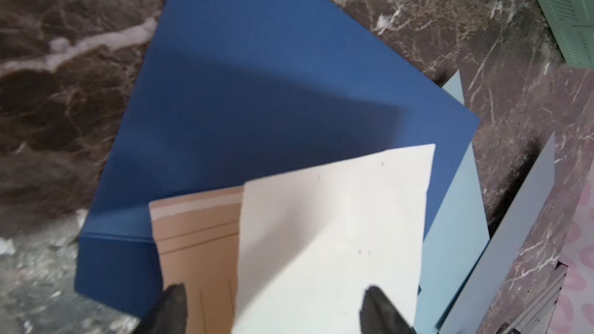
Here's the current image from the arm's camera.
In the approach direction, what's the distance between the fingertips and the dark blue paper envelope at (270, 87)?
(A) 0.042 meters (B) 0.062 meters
(B) 0.062 meters
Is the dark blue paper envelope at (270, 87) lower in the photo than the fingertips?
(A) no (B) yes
(A) no
